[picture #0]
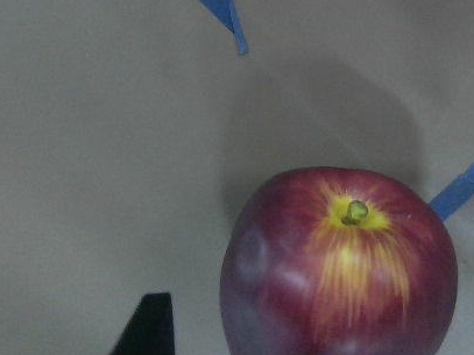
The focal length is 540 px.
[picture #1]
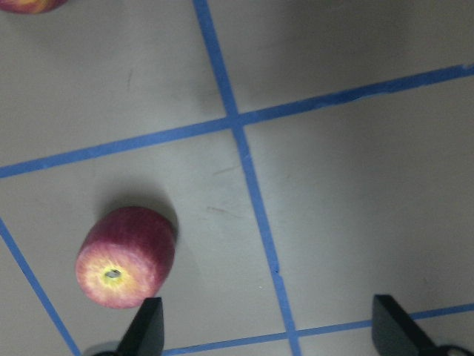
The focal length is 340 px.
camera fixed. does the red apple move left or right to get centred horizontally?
right
